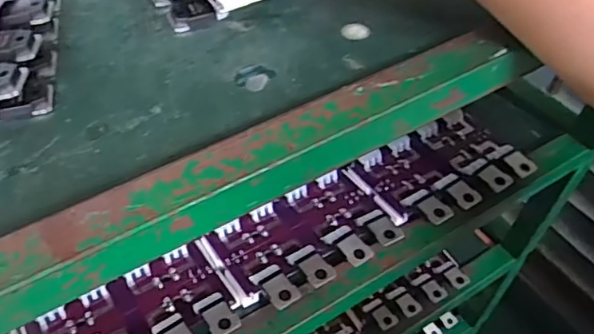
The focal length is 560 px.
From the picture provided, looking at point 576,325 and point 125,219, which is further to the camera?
point 576,325

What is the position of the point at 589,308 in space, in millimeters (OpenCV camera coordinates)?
(707, 345, 1387)

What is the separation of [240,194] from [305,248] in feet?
0.447

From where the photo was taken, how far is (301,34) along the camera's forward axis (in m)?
0.251

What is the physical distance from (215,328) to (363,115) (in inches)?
5.51

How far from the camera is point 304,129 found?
0.652 ft

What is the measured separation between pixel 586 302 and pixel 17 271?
1489 mm

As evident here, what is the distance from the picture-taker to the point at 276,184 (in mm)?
194

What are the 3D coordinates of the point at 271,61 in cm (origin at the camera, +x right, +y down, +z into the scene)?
(-1.1, -4.5, 23.6)

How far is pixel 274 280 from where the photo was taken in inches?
11.75

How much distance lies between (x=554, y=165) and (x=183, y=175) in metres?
0.311

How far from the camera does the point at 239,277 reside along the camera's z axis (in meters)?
0.308

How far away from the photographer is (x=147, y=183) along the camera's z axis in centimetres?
17.9

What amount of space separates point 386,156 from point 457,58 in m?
0.154

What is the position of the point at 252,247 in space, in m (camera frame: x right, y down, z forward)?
(-0.026, 0.047, 0.324)

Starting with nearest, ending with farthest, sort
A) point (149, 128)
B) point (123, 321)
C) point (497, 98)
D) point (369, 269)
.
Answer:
point (149, 128), point (123, 321), point (369, 269), point (497, 98)

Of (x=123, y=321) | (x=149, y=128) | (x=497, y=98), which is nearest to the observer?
(x=149, y=128)

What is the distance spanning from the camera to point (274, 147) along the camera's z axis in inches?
7.58

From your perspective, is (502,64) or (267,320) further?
(267,320)

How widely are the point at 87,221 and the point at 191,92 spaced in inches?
2.97

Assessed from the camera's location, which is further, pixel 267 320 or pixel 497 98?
pixel 497 98

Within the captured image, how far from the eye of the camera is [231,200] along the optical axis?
186 millimetres

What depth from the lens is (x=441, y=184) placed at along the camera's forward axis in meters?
0.352
